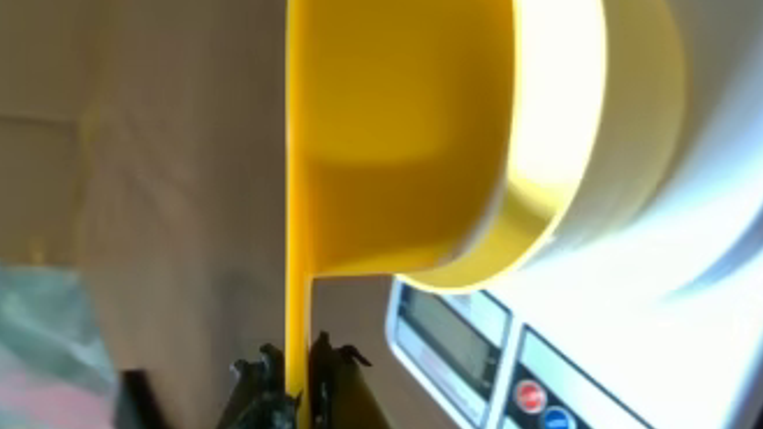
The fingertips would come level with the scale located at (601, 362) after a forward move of 11.5 centimeters.
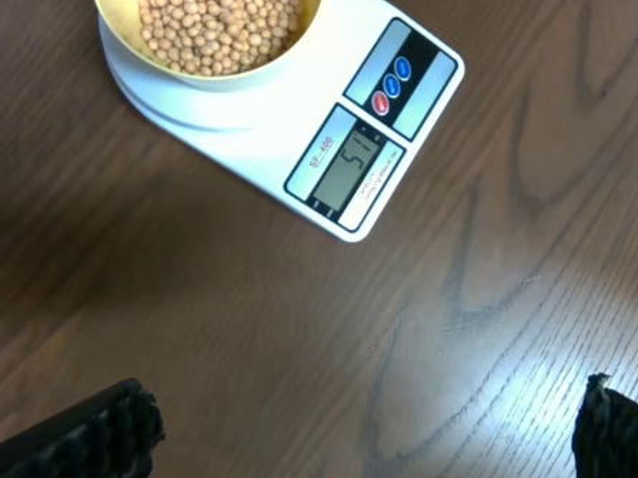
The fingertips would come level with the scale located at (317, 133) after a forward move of 23.0 centimeters.
